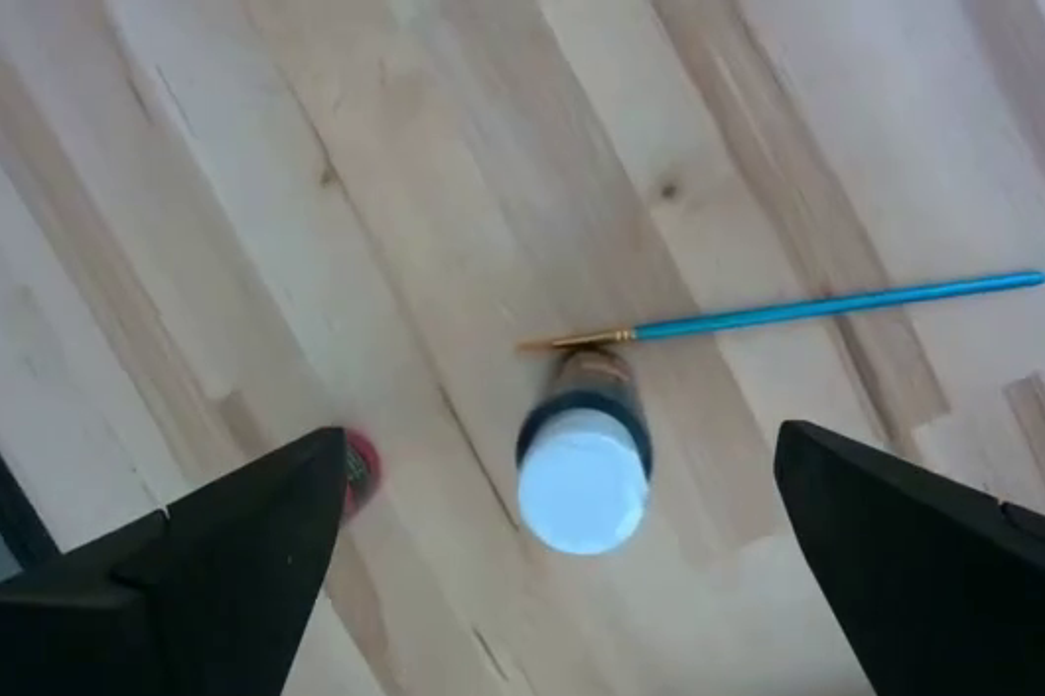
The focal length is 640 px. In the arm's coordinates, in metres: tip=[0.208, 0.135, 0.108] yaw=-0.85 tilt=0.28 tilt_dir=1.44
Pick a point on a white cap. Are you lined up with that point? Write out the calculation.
White cap: pixel (584, 480)
Where the gripper would land: (591, 414)
Offset right in the image ≈ 0.000 m
Offset up in the image ≈ -0.011 m
Image right, in the arm's axes = (cos(yaw), sin(yaw)) = (cos(-0.85), sin(-0.85)) = (0.660, -0.751)
Image up, in the arm's axes = (-sin(yaw), cos(yaw)) = (0.751, 0.660)
Move = offset right · image right + offset up · image up = 0.000 · (0.660, -0.751) + (-0.011) · (0.751, 0.660) = (-0.008, -0.007) m
New position = tip + move = (0.208, 0.135) + (-0.008, -0.007) = (0.200, 0.128) m
Length of the move = √((-0.008)² + (-0.007)²) = 0.011 m
Lined up (within 0.02 m)? 0.011 < 0.02, so yes
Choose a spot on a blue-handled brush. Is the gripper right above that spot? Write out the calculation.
Blue-handled brush: pixel (829, 306)
Where the gripper would land: (591, 414)
Offset right in the image ≈ 0.072 m
Offset up in the image ≈ 0.017 m
Image right, in the arm's axes = (cos(yaw), sin(yaw)) = (cos(-0.85), sin(-0.85)) = (0.660, -0.751)
Image up, in the arm's axes = (-sin(yaw), cos(yaw)) = (0.751, 0.660)
Move = offset right · image right + offset up · image up = 0.072 · (0.660, -0.751) + 0.017 · (0.751, 0.660) = (0.060, -0.043) m
New position = tip + move = (0.208, 0.135) + (0.060, -0.043) = (0.268, 0.092) m
Length of the move = √(0.060² + (-0.043)²) = 0.074 m
Lined up (within 0.02 m)? 0.074 ≥ 0.02, so no
